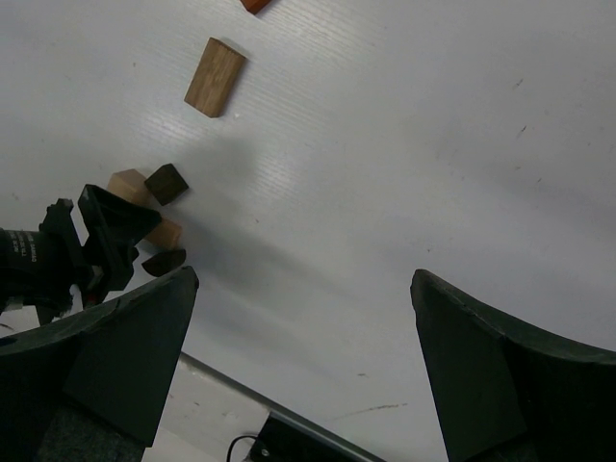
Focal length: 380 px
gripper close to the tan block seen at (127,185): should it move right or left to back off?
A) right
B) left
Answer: A
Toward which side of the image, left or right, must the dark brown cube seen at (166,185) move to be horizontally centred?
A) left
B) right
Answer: B
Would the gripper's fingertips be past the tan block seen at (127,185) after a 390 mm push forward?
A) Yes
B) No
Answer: A
